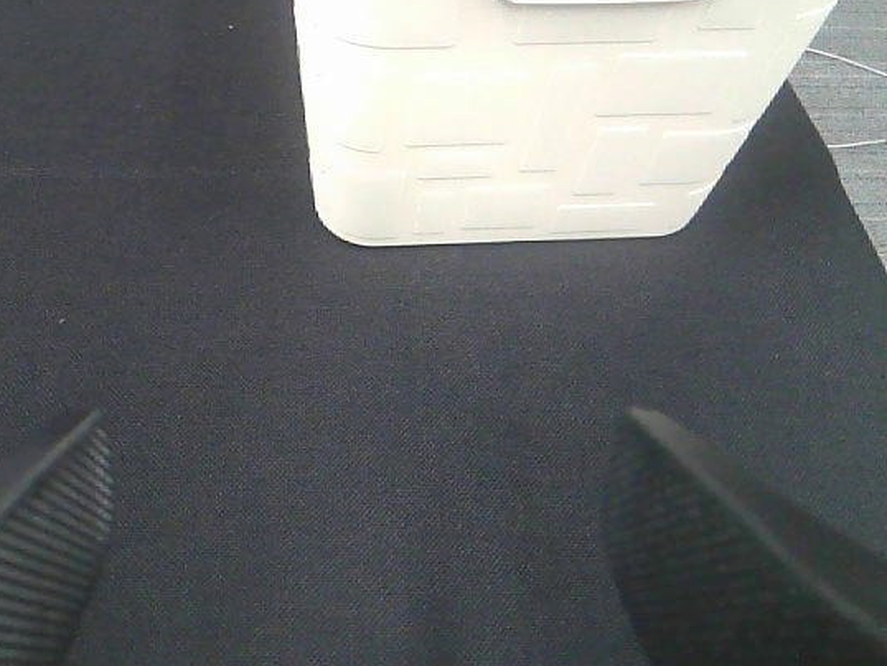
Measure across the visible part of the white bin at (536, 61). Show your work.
True span ≈ 19.3 cm
Opposite edges: (300, 66), (792, 66)
Span in pixels = 792 - 300 = 492 px
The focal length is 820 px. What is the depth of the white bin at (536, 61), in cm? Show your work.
Distance = focal length × true span / span in pixels = 820 × 19.3 / 492 = 32.2 cm
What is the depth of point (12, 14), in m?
0.512
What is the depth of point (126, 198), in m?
0.425
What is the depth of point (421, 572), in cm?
31.6
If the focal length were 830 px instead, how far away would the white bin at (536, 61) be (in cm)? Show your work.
Distance = focal length × true span / span in pixels = 830 × 19.3 / 492 = 32.6 cm
